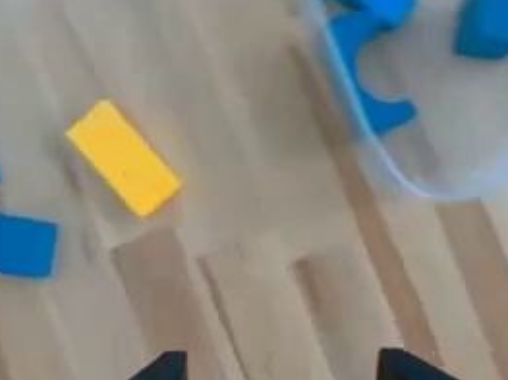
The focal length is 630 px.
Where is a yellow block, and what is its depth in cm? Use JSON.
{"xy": [112, 147], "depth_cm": 33.4}
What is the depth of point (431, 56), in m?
0.352
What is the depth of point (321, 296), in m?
0.353
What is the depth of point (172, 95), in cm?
34.9
